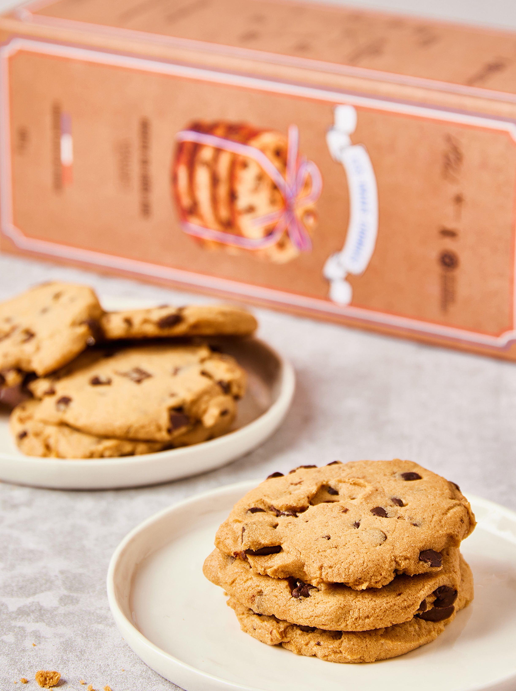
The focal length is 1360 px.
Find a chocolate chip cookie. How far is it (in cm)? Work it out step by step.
Pixel: (338, 596)
Endpoints: (205, 575), (454, 600)
Size in pixels = √((454 - 205)² + (600 - 575)²) = 250 px
Actual size ≈ 6.0 cm
Distance = focal length · actual size / size in pixels = 1360 · 6.0 / 250 = 32.6 cm
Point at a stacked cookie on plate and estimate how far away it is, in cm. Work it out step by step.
Pixel: (347, 559)
Endpoints: (204, 571), (458, 548)
Size in pixels = √((458 - 204)² + (571 - 548)²) = 255 px
Actual size ≈ 6.2 cm
Distance = focal length · actual size / size in pixels = 1360 · 6.2 / 255 = 33.1 cm
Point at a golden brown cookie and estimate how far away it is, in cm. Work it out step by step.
Pixel: (347, 523)
Endpoints: (217, 533), (472, 515)
Size in pixels = √((472 - 217)² + (533 - 515)²) = 256 px
Actual size ≈ 6.3 cm
Distance = focal length · actual size / size in pixels = 1360 · 6.3 / 256 = 33.5 cm
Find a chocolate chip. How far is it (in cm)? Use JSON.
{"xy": [436, 613], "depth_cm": 33.0}
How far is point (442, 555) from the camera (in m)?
0.334
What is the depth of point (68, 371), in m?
0.430
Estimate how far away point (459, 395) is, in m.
0.489
